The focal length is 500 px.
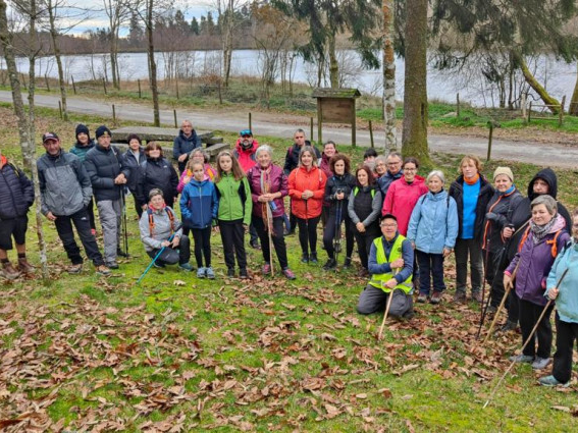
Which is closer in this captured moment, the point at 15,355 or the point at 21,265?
the point at 15,355

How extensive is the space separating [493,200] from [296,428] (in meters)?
3.89

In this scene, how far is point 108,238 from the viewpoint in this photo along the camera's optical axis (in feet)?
25.8

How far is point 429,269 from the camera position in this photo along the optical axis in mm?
7446

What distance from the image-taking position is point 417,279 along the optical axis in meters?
7.92

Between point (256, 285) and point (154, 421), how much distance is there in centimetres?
309

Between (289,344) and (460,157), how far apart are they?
12.8 m

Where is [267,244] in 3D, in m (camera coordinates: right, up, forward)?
(-0.34, -0.45, 8.11)

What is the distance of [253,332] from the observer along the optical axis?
6.24 meters

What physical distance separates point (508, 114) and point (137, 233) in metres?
21.5

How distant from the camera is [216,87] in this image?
36232 millimetres

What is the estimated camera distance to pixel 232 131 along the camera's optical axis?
72.7 ft

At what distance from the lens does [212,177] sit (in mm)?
7637

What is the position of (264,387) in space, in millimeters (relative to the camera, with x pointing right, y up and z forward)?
(-254, -1794, 5233)

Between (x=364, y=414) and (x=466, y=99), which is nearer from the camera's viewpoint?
(x=364, y=414)

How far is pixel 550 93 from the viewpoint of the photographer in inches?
1357

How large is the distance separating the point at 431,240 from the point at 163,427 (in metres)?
4.31

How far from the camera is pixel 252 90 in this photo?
35.3m

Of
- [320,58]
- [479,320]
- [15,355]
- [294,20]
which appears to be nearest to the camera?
[15,355]

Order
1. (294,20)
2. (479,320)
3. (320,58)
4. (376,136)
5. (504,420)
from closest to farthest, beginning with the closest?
1. (504,420)
2. (479,320)
3. (376,136)
4. (320,58)
5. (294,20)

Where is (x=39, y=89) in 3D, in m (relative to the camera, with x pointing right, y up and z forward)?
(-19.69, 10.06, 40.15)

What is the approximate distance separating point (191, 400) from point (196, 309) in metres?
1.80

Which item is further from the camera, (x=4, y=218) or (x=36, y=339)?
(x=4, y=218)
